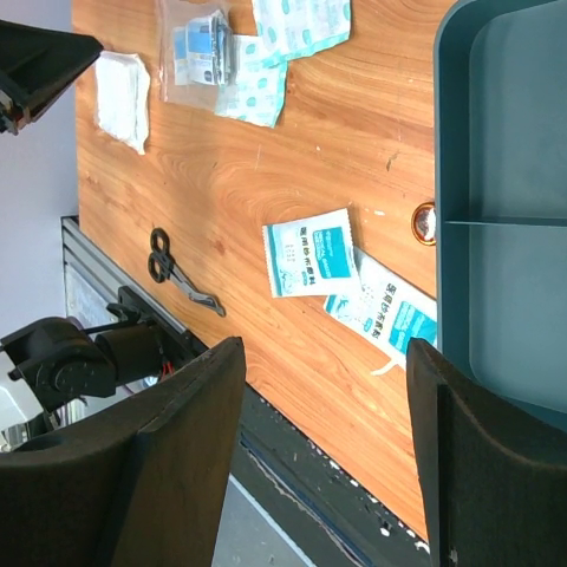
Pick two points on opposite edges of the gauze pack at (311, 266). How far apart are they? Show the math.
Actual span ≈ 5.7 cm
Edge pixels: (304, 219), (316, 294)
Span in the image = √((316 − 304)² + (294 − 219)²) = 76 px
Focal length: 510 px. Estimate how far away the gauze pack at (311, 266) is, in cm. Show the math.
Distance = focal length × actual span / span in the image = 510 × 5.7 / 76 = 38.2 cm
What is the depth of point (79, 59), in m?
0.387
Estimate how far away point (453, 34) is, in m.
0.251
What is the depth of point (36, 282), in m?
0.766
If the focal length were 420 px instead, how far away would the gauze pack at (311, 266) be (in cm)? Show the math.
Distance = focal length × actual span / span in the image = 420 × 5.7 / 76 = 31.5 cm
